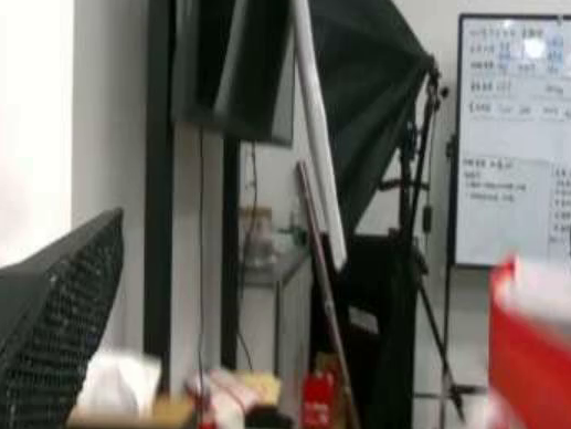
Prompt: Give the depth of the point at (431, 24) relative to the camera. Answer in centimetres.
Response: I'd estimate 254.4 centimetres.

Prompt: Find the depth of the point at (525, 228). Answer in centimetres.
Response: Looks like 238.3 centimetres.

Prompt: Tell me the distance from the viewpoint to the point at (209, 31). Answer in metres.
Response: Somewhere near 0.829 metres.

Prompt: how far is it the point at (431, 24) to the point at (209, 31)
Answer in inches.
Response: It comes to 77.1 inches.

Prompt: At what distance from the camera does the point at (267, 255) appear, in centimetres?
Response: Roughly 196.6 centimetres from the viewpoint.

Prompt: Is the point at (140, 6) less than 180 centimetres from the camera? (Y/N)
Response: Y

